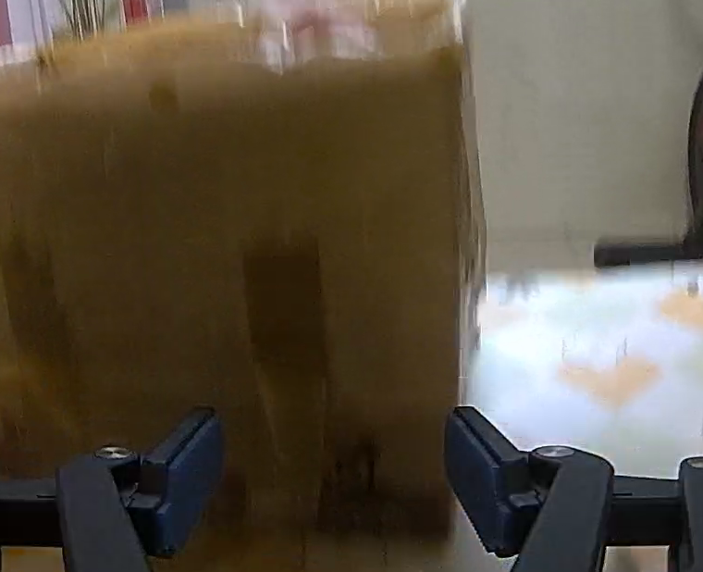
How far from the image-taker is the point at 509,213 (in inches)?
68.60

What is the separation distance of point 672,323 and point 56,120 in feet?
1.334

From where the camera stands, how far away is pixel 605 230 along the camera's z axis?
5.642 ft

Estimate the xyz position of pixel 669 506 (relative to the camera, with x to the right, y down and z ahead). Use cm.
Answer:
(4.3, 3.0, 8.4)

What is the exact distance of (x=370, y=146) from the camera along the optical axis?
0.718 feet

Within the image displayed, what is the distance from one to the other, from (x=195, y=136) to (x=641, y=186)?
164.9 cm

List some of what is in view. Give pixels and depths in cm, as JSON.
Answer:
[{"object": "table", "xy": [659, 369], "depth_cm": 40.3}]

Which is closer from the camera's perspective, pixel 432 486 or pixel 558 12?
pixel 432 486

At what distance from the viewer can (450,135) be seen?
216 millimetres

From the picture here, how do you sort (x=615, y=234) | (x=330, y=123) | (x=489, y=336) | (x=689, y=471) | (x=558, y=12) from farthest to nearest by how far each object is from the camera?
(x=615, y=234), (x=558, y=12), (x=489, y=336), (x=330, y=123), (x=689, y=471)

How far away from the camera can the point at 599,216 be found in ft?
5.596

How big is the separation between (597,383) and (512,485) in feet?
1.079

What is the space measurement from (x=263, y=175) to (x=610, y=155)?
1587 millimetres

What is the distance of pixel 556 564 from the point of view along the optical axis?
6.8 centimetres

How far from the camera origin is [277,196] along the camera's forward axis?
23.1cm

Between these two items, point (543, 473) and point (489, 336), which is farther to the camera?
point (489, 336)

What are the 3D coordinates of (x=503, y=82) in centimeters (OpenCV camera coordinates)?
(37.1, -48.8, 159.3)

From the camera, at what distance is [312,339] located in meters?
0.256
